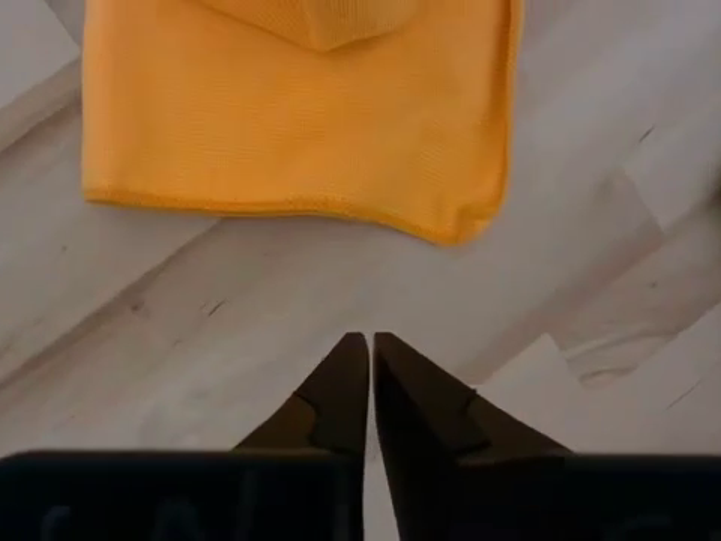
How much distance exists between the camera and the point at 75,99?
0.20 metres

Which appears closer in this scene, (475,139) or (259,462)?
(259,462)

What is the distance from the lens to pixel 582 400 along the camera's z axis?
0.26 m

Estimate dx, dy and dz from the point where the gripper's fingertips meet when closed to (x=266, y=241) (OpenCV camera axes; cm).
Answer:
(-4.6, -3.4, 11.3)

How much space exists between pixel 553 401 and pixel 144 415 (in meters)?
0.20

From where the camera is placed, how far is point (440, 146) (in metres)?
0.22

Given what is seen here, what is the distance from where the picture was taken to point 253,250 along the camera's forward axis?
0.726 ft

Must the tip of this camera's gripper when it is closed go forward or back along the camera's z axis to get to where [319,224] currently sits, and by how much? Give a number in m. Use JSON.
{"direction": "forward", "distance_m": 0.117}

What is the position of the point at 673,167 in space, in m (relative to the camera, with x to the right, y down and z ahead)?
(0.162, -0.053, 0.262)

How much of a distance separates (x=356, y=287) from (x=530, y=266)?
0.293ft

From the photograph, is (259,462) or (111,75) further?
(111,75)

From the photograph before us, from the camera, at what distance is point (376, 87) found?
21.2cm

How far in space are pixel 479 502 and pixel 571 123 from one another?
0.780ft

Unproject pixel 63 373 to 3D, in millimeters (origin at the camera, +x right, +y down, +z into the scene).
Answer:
(-133, 46, 208)

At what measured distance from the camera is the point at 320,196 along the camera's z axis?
0.687ft

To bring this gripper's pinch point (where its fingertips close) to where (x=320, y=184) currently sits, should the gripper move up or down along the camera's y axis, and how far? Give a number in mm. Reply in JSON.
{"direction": "up", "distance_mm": 57}

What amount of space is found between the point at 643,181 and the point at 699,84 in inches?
2.27

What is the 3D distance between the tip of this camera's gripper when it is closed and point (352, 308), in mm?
123

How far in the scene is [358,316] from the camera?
233 mm

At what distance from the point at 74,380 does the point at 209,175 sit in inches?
4.37

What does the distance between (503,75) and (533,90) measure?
0.076 feet

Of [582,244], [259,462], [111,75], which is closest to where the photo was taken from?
[259,462]

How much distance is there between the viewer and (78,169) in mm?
204

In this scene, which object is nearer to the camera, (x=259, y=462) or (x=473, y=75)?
(x=259, y=462)

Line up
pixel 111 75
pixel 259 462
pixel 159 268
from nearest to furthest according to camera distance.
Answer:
pixel 259 462, pixel 111 75, pixel 159 268

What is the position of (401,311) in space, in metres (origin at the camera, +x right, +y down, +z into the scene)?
(0.019, 0.020, 0.238)

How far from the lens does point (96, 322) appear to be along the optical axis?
209 mm
